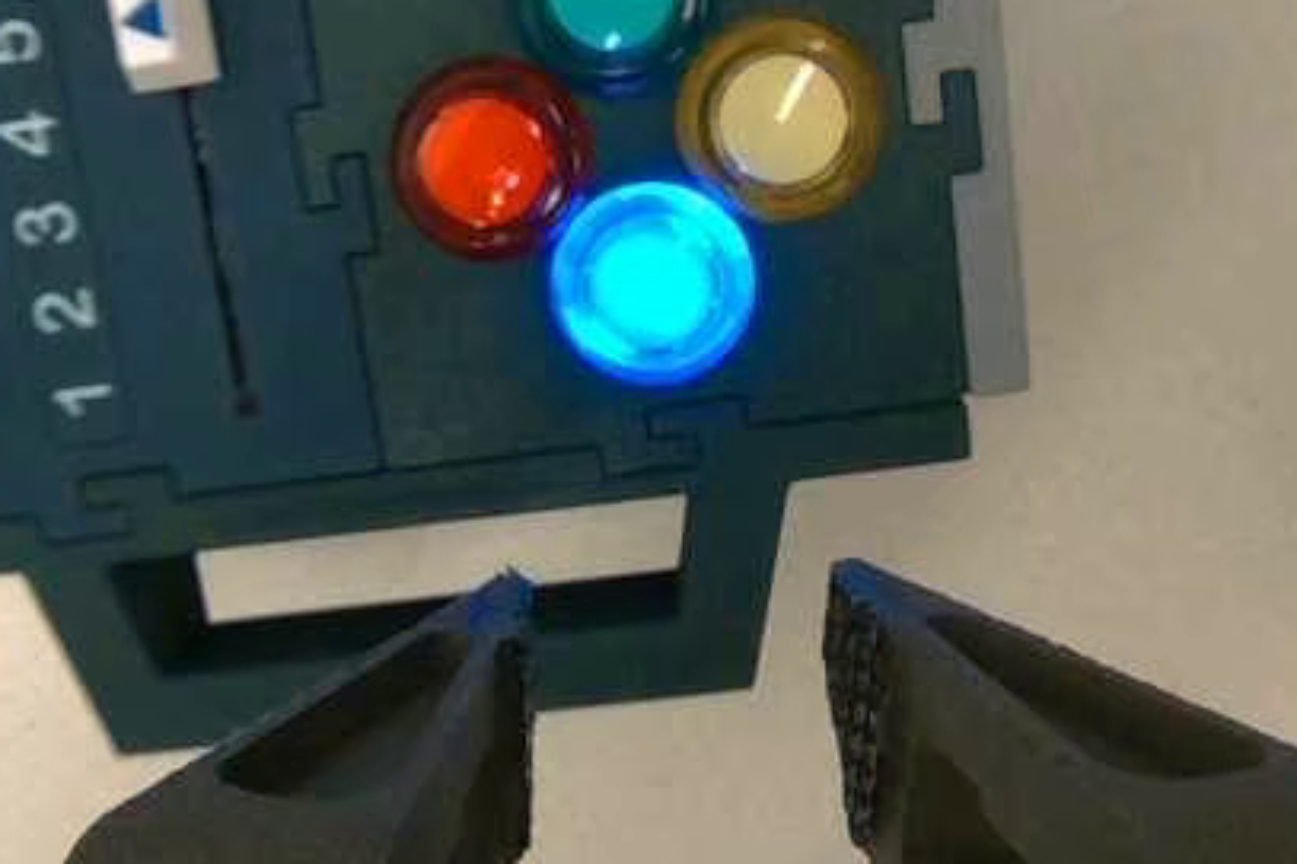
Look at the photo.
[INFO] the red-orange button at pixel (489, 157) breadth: 30 mm
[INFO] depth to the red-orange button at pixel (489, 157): 221 mm
